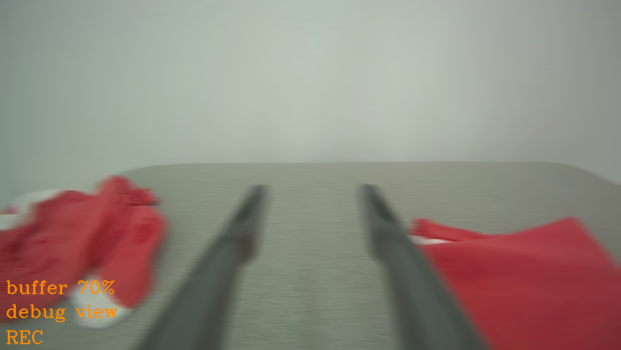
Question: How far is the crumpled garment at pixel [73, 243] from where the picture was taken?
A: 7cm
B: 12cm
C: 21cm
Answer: C

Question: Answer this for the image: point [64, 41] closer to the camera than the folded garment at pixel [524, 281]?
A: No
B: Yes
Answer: A

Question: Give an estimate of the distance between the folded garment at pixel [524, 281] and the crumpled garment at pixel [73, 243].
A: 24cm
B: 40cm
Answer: B

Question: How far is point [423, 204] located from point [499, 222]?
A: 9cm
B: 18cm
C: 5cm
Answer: A

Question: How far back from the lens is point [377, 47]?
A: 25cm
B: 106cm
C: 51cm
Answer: C

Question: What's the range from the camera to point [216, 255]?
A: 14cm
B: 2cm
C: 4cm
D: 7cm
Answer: D

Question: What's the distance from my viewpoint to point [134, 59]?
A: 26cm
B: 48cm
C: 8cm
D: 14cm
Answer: B

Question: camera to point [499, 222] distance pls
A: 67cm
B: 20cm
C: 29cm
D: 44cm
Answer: C

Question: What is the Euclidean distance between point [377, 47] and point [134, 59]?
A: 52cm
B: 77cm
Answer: A

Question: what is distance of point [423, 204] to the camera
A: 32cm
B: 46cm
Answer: A

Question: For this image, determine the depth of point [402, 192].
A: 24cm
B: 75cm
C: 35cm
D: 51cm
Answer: C

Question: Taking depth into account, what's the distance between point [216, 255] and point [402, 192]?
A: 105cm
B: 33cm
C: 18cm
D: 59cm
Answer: B

